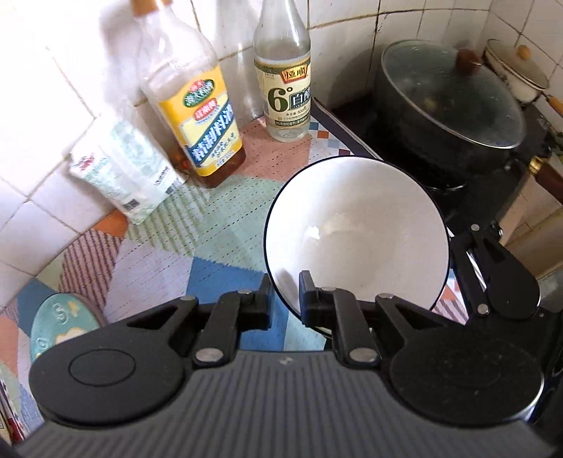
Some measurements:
Q: Check if the surface at (424, 238) is closer to camera than the surface at (478, 135).
A: Yes
Q: How far back from the lens is the white packet at pixel (130, 169)?
A: 263 millimeters
Q: checking depth order, the surface at (493, 303) or the surface at (151, 260) nearer the camera?
A: The surface at (493, 303)
Q: dist the surface at (147, 282) to the white packet at pixel (130, 169)?
A: 142 millimeters
Q: depth check: the surface at (147, 282) vs the surface at (212, 68), which is farther
A: The surface at (147, 282)
